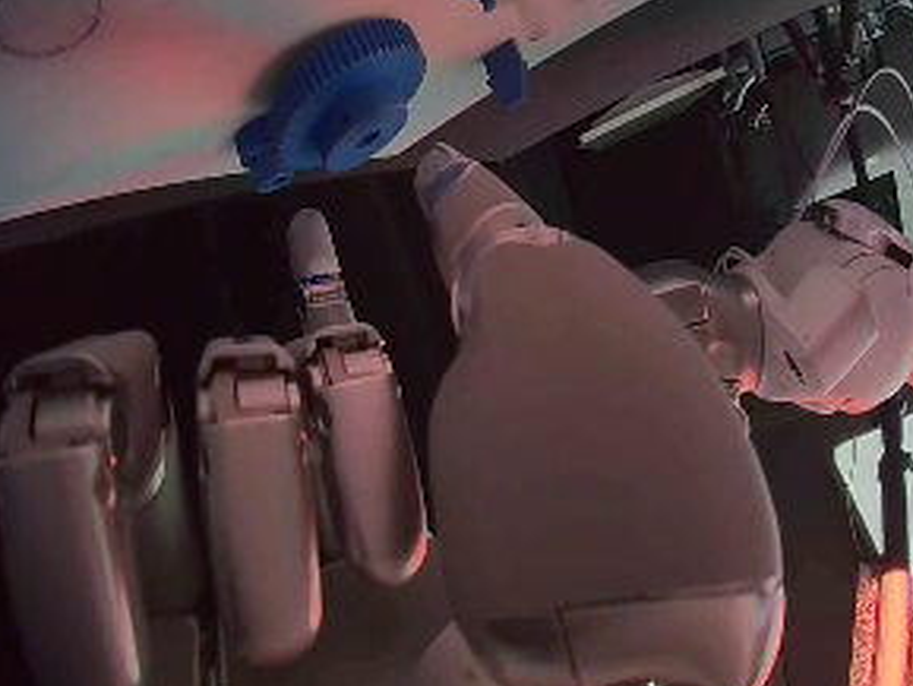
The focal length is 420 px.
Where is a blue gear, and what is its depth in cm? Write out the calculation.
Pixel: (349, 99)
Edges: (257, 188), (413, 31)
Span in pixels = √((413 − 257)² + (188 − 31)²) = 221 px
Real span ≈ 7.7 cm
Depth = focal length × real span ÷ span in pixels = 420 × 7.7 ÷ 221 = 14.6 cm
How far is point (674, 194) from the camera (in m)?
2.12
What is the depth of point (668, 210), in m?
2.15
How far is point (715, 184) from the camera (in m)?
2.01
